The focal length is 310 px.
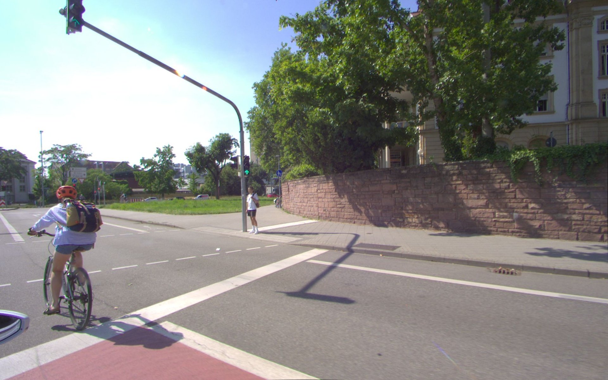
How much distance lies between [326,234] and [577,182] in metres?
7.55

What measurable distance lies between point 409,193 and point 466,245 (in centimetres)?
369

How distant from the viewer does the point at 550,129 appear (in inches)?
990

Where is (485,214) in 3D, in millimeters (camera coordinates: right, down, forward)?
(5874, 595, 10062)

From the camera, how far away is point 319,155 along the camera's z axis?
14.1 m

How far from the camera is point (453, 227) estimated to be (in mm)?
10789

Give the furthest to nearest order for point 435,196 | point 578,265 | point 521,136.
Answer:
1. point 521,136
2. point 435,196
3. point 578,265

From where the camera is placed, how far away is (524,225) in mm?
9348

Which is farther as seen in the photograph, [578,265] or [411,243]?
[411,243]

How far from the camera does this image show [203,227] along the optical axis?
15.6m

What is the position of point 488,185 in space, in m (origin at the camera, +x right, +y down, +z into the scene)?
(5.90, -0.31, 9.98)

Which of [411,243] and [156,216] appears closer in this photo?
[411,243]

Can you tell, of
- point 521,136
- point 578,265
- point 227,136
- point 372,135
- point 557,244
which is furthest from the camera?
point 227,136

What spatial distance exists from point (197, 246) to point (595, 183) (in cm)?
1141

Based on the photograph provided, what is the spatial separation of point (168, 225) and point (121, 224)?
3.32 m

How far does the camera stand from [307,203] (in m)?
18.3

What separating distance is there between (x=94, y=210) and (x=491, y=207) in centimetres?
1053

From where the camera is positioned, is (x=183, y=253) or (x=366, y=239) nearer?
(x=183, y=253)

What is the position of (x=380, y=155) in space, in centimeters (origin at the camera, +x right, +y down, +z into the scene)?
(926, -463, 3773)

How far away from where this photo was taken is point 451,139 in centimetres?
1118

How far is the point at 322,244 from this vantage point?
9.46m

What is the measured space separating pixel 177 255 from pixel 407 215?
838 cm

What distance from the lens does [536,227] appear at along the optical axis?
9.16m
